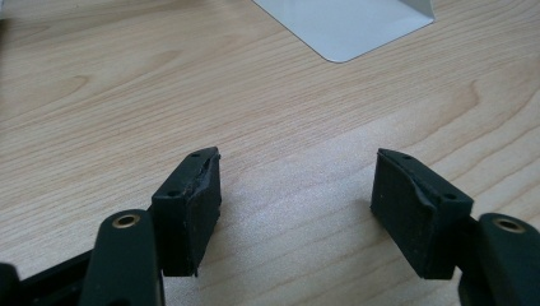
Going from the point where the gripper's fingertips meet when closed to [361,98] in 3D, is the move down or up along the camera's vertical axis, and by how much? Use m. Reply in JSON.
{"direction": "up", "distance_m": 0.035}

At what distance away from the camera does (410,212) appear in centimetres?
7.3

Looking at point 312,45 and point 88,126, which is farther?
point 312,45

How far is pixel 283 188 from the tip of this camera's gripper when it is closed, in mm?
9

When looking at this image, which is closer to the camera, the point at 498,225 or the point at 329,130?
the point at 498,225

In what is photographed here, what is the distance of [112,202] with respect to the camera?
10.6 centimetres

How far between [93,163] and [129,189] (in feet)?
0.073

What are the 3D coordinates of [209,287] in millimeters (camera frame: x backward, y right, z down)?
(-89, -20, 43)

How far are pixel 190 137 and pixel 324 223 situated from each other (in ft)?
0.225

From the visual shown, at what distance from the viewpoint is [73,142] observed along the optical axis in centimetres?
12.2

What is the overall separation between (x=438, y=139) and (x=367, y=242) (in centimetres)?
6.2

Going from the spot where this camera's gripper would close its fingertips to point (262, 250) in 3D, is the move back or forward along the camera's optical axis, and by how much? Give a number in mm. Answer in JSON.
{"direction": "back", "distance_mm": 18}

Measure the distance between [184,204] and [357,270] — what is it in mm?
62

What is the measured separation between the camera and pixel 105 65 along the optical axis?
153mm

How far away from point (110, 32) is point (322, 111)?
0.142 meters

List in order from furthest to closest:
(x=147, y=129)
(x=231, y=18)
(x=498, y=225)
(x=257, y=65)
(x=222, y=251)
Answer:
(x=231, y=18)
(x=257, y=65)
(x=147, y=129)
(x=222, y=251)
(x=498, y=225)

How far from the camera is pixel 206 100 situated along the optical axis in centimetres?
13.8

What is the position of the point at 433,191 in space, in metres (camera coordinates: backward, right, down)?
(-0.066, 0.039, 0.009)

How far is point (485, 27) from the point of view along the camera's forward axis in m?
0.178

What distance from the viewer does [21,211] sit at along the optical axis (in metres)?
0.103

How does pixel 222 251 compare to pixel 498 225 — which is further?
pixel 222 251

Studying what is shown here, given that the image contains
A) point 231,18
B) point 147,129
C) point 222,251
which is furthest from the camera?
point 231,18

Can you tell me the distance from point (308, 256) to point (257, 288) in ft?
0.065

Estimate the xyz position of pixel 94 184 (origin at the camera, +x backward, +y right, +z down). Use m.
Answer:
(-0.110, -0.070, 0.012)

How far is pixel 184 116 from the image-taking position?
0.131 meters

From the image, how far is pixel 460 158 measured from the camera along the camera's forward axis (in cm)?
11.8

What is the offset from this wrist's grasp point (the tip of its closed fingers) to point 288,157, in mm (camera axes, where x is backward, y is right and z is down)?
(-4, -2, -6)
